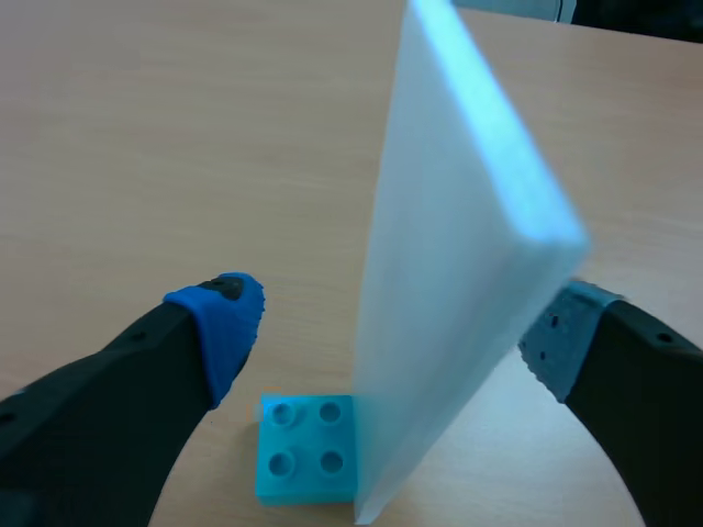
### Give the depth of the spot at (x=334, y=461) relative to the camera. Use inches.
5.6 in

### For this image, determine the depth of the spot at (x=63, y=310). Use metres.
0.186 m

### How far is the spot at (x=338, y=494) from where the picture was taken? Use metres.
0.136 m

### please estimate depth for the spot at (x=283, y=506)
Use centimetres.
14.8 cm

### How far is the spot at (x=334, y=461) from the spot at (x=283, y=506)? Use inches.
1.0 in

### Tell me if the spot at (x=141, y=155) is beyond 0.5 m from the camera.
no

